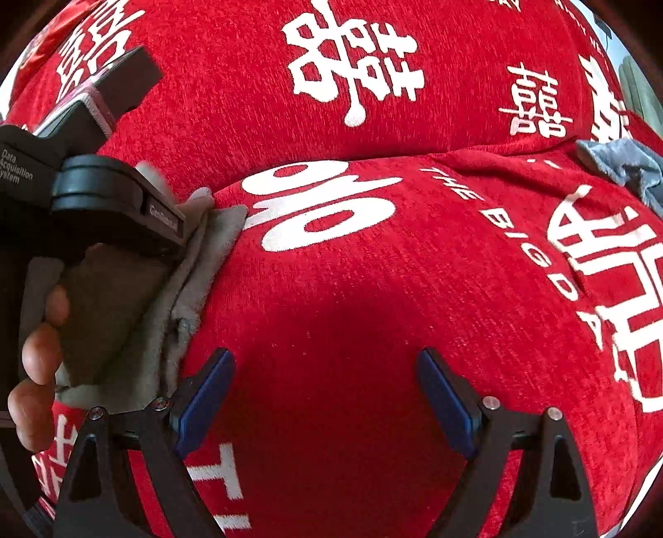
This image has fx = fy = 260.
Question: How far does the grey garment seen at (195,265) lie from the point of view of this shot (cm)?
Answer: 18.3 cm

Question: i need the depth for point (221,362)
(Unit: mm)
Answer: 96 mm

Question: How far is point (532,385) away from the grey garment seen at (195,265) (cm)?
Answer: 23.9 cm

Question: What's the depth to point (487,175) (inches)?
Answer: 11.2 in

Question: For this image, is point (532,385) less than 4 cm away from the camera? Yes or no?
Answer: No

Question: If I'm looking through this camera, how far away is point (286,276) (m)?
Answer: 0.179 m

